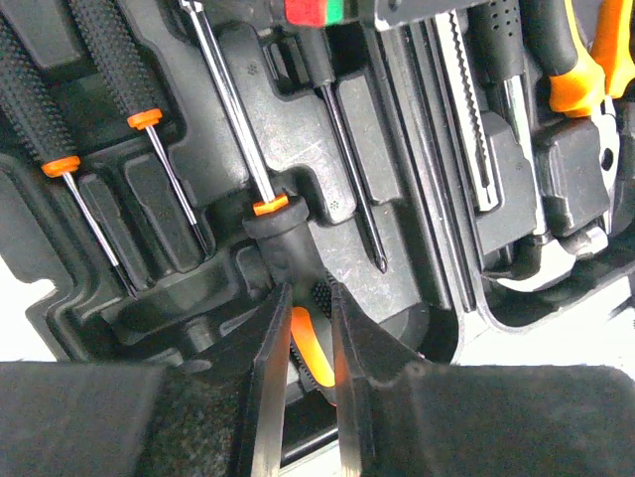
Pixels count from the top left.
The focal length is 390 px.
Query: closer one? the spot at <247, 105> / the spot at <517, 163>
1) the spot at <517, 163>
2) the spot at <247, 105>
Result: 2)
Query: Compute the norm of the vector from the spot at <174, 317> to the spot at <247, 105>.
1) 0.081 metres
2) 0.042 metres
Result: 1)
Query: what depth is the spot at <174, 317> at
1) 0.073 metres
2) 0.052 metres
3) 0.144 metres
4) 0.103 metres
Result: 3)
